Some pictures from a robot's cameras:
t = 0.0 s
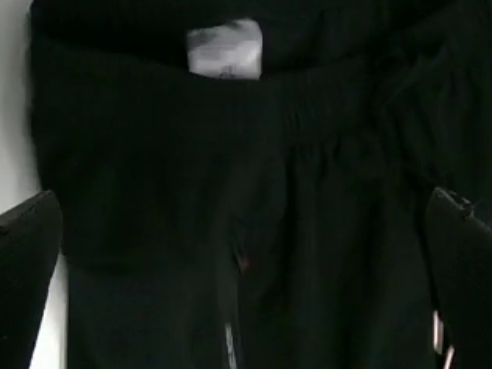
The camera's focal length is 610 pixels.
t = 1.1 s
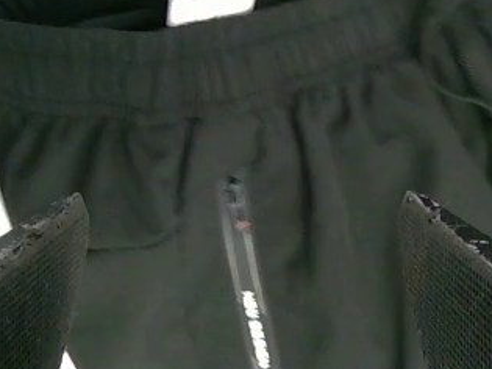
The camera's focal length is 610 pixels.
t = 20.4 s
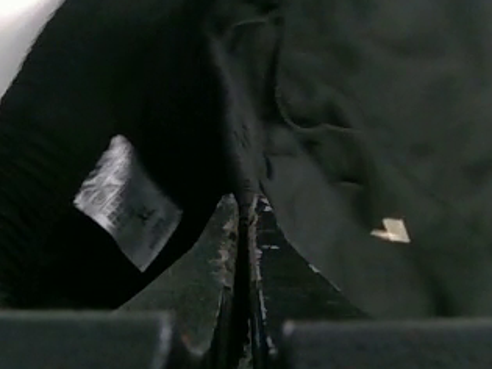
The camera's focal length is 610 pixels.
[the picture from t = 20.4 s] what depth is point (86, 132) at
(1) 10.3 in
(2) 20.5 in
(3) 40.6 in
(1)
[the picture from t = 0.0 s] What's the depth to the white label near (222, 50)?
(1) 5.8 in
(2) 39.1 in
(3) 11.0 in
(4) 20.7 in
(3)
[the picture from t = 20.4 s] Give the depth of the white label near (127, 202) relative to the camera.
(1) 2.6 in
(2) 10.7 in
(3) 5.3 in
(2)
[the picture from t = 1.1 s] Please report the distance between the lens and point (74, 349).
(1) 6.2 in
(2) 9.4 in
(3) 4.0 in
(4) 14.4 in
(2)
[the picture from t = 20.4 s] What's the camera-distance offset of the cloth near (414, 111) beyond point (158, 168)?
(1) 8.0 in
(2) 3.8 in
(2)
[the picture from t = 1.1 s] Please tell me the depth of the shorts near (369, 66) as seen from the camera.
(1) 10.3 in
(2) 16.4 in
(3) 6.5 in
(1)
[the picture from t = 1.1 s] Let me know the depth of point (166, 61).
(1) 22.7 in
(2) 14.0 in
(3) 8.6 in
(3)
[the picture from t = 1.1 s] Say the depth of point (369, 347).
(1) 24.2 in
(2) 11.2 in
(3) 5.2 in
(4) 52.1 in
(2)
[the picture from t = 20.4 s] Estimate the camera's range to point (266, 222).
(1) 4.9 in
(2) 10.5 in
(1)
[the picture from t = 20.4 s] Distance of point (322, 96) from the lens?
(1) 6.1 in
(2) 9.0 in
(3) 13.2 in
(3)
